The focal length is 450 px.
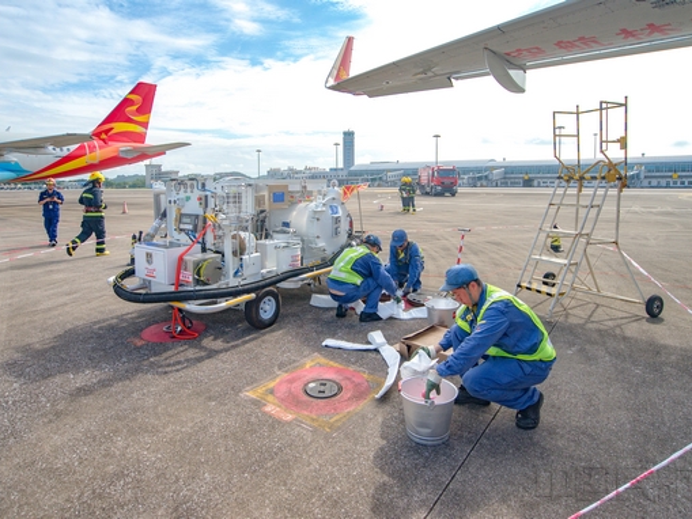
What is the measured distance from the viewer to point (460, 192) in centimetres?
5244

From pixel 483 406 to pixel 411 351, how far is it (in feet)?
3.35

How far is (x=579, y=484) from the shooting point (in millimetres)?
3064

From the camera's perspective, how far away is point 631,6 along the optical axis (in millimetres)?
5411

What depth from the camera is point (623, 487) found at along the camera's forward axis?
3.04 m

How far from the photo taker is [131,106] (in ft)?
81.8

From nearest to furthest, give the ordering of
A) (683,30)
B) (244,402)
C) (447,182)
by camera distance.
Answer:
(244,402), (683,30), (447,182)

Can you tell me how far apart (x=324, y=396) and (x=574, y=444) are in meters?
2.13

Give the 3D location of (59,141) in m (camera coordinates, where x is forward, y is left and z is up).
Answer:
(19.86, 12.80, 5.24)

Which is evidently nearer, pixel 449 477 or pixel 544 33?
pixel 449 477

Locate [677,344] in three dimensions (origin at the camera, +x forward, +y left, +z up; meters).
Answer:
(5.62, -4.16, -1.07)

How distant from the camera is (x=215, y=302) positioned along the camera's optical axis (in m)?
5.89

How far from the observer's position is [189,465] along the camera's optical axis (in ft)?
10.6

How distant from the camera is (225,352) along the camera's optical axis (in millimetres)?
5212

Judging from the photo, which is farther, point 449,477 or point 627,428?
point 627,428

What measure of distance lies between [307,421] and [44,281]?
7155mm

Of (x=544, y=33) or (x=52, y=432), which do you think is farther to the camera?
(x=544, y=33)

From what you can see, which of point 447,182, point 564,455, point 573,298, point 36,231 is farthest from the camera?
point 447,182

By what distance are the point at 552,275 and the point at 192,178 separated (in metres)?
6.39

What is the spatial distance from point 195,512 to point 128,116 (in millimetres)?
26765

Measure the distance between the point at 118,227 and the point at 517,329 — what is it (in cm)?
1679

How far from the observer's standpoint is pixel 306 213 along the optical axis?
7.13 m

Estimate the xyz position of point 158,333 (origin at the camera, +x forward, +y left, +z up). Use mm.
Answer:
(5781, 2434, -961)
